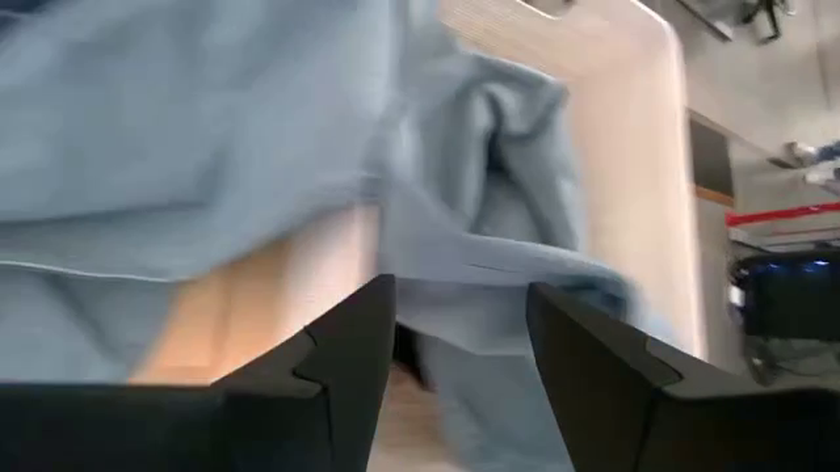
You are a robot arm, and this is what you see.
- tip-to-cloth at (198, 131) offset: left by 167 millimetres, up by 20 millimetres, forward by 212 millimetres
